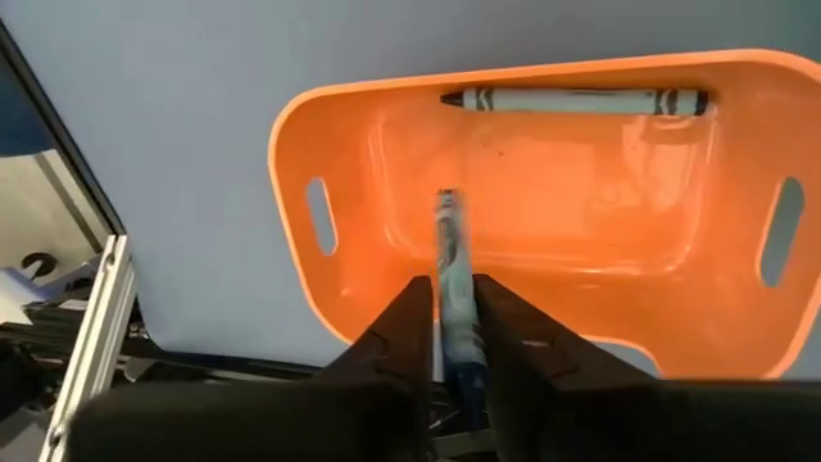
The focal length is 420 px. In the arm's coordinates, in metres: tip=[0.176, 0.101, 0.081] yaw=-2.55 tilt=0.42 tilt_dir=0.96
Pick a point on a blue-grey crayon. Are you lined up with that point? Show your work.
Blue-grey crayon: pixel (668, 102)
Going straight down, the gripper lands at: (509, 189)
Gap right in the picture ≈ 0.048 m
Gap up in the picture ≈ 0.040 m
Picture right, in the arm's axes = (cos(yaw), sin(yaw)) = (cos(-2.55), sin(-2.55)) = (-0.830, -0.558)
Picture up, in the arm's axes = (-sin(yaw), cos(yaw)) = (0.558, -0.830)
Move = gap right × picture right + gap up × picture up = 0.048 × (-0.830, -0.558) + 0.040 × (0.558, -0.830) = (-0.018, -0.060) m
New position = tip + move = (0.176, 0.101) + (-0.018, -0.060) = (0.158, 0.041) m
Length of the move = √((-0.018)² + (-0.060)²) = 0.063 m
Lined up (within 0.02 m)? 0.063 ≥ 0.02, so no
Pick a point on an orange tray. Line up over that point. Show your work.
Orange tray: pixel (622, 200)
Going straight down, the gripper lands at: (509, 189)
Gap right in the picture ≈ 0.044 m
Gap up in the picture ≈ 0.002 m
Picture right, in the arm's axes = (cos(yaw), sin(yaw)) = (cos(-2.55), sin(-2.55)) = (-0.830, -0.558)
Picture up, in the arm's axes = (-sin(yaw), cos(yaw)) = (0.558, -0.830)
Move = gap right × picture right + gap up × picture up = 0.044 × (-0.830, -0.558) + 0.002 × (0.558, -0.830) = (-0.035, -0.026) m
New position = tip + move = (0.176, 0.101) + (-0.035, -0.026) = (0.141, 0.075) m
Length of the move = √((-0.035)² + (-0.026)²) = 0.044 m
Lined up before the move (within 0.02 m)? 0.044 ≥ 0.02, so no
